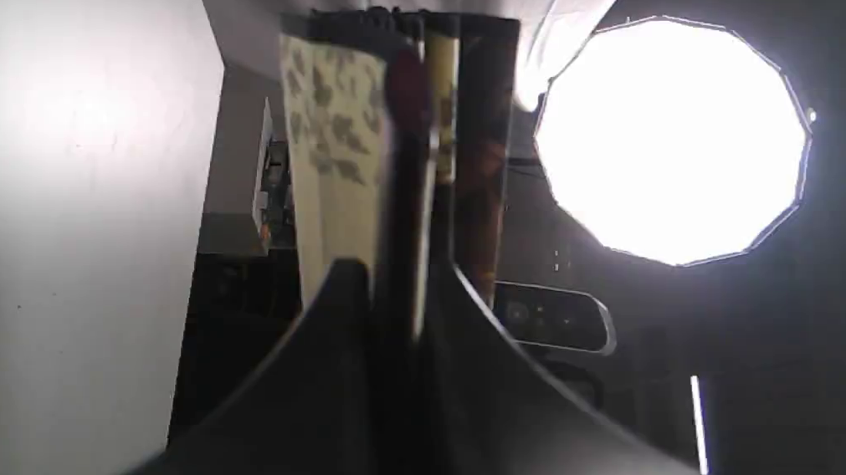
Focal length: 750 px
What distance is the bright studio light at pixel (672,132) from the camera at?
approximately 3.3 m
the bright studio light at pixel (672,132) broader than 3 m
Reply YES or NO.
NO
